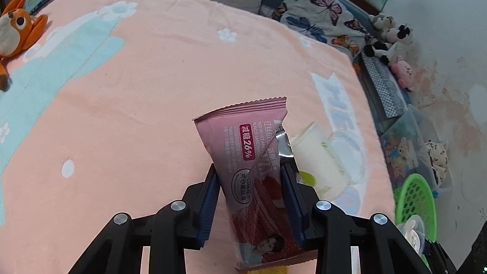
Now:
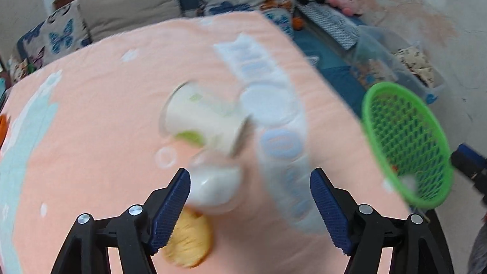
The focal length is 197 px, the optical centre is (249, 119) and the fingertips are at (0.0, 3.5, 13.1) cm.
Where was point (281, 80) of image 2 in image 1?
[358, 142]
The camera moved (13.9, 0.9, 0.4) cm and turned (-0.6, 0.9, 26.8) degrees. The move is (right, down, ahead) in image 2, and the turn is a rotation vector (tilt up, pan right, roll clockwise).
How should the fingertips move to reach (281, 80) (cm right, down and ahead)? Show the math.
In image 1: (358, 142)
Lens distortion: too large to triangulate
Estimated depth ~ 32.1 cm
Right of the camera ~ 5.4 cm
Down from the camera ~ -6.4 cm
Offset = (right, down, depth) - fingertips = (5.4, -6.4, 32.1) - (0.0, 3.5, 13.1) = (5.4, -9.9, 19.0) cm
Between the fingers? no
